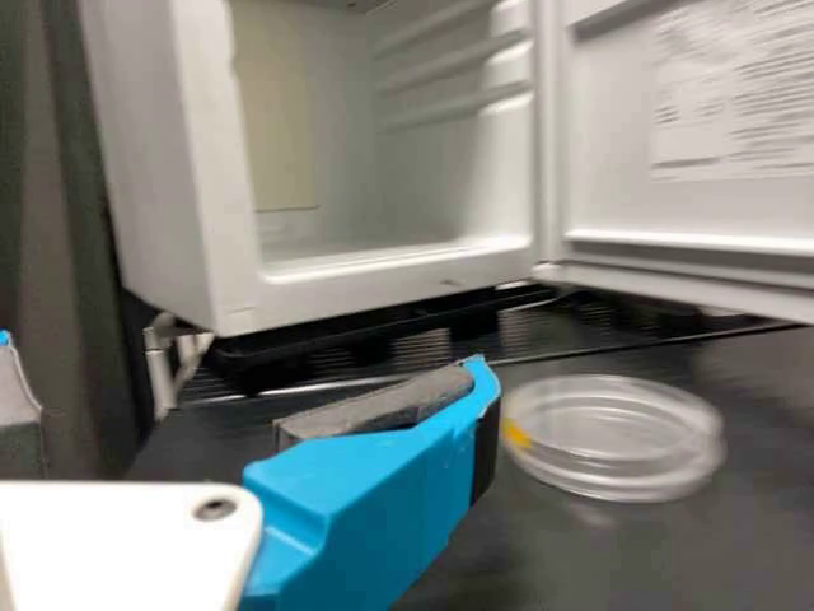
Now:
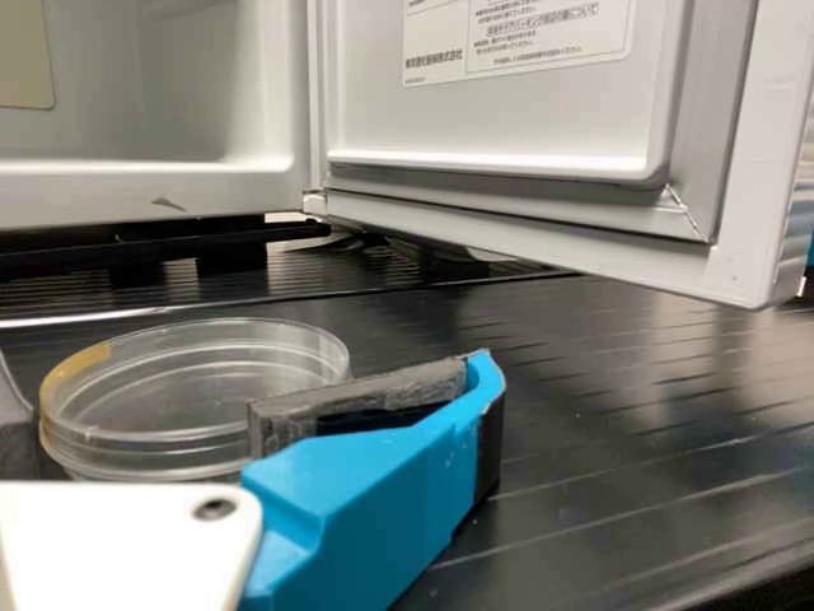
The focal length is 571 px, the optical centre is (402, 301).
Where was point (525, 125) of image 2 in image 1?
[789, 217]
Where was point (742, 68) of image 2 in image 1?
out of view
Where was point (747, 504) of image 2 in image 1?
out of view
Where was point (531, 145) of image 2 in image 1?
[795, 232]
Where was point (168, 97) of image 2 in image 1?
[400, 190]
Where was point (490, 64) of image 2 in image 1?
[750, 169]
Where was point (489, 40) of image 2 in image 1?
[748, 151]
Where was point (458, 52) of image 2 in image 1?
[714, 159]
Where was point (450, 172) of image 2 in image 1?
[707, 251]
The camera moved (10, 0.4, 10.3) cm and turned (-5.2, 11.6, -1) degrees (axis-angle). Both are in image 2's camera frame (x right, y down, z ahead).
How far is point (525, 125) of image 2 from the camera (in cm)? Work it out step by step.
Same point in image 1: (789, 217)
Lens distortion: small
With the camera's turn undone = (789, 217) rotated by (5.2, -11.6, 1) degrees = (645, 180)
Shift in x = 645 - 525 = 120 px
Pixels from centre = 645 - 402 = 243 px
Depth = (focal length * move right - pixels from centre * move ahead) / shift = (571 * 10 - 243 * 10.3) / 120 = (5710 - 2502.9) / 120 = 3207.1 / 120 = 26.7 cm
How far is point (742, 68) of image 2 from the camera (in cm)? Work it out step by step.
Same point in image 1: out of view, so can't triangulate
Estimated depth: about 19.3 cm
